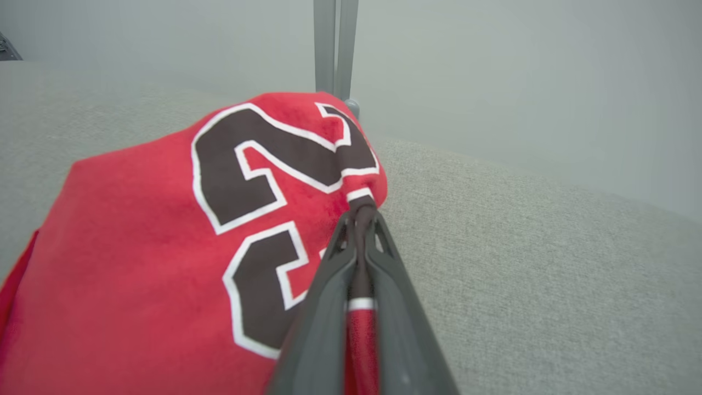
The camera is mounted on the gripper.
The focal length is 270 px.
[request] am i right that point (522, 104) is further from camera than point (398, 120)
[reply] no
[request] Figure out the depth difference between point (613, 255) and the closer point (486, 279)
Tell me briefly.
[reply] It's 30 millimetres farther away.
[request] What distance separates point (575, 66) from the camera? Tell me briefly.
[reply] The depth is 424 millimetres.
[request] What distance is point (445, 156) from the camera at? Tell me briefly.
[reply] Roughly 290 millimetres from the viewpoint.
[request] Q: distance between point (486, 279) and point (445, 156)? Tell me briefly.
[reply] Around 145 millimetres, point to point.
[request] Say the depth of point (385, 150). Tell me briefly.
[reply] Somewhere near 279 millimetres.
